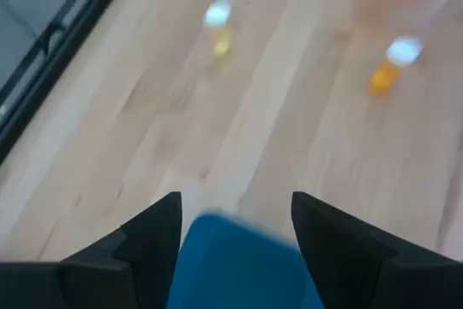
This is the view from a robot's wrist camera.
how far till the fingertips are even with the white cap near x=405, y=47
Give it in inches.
About 7.5 inches.
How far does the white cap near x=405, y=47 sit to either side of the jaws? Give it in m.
Right 0.175 metres.
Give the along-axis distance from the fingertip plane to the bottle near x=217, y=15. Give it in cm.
About 24.5 centimetres.
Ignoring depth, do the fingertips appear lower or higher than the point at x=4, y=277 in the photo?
Higher.
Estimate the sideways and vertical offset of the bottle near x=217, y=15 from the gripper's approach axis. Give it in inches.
Left 0.2 inches; up 3.9 inches.
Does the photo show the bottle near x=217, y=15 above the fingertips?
Yes.
